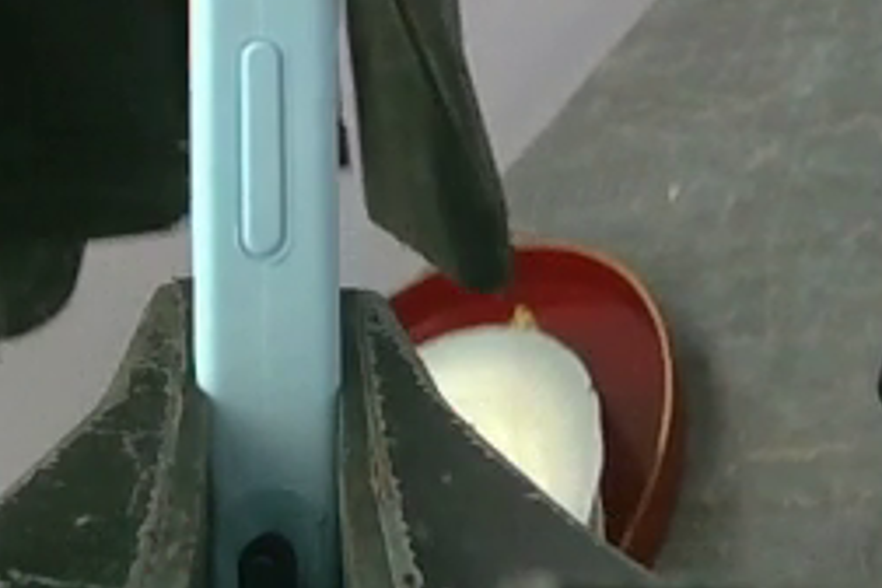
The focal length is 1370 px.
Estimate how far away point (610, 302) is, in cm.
67.4
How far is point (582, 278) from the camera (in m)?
0.692
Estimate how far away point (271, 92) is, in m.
0.113
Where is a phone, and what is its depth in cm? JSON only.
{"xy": [260, 92], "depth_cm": 11.2}
